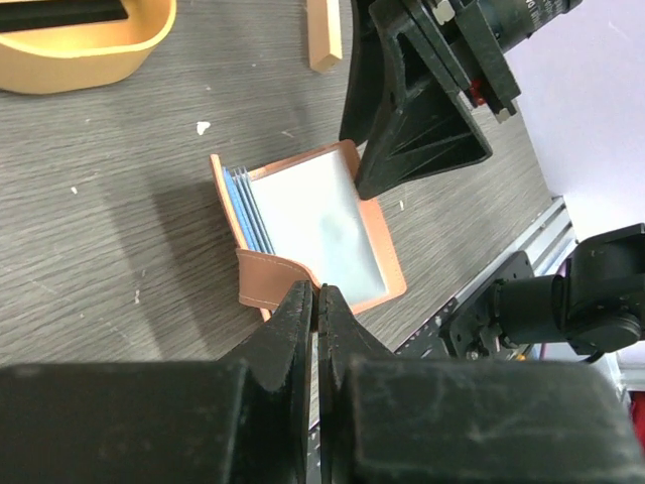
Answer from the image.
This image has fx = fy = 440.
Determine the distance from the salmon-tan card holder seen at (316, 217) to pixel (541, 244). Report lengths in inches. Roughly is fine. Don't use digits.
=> Seventeen inches
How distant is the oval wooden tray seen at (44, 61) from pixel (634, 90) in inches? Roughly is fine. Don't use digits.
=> Twenty-five inches
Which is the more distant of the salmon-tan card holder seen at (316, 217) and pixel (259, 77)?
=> Pixel (259, 77)
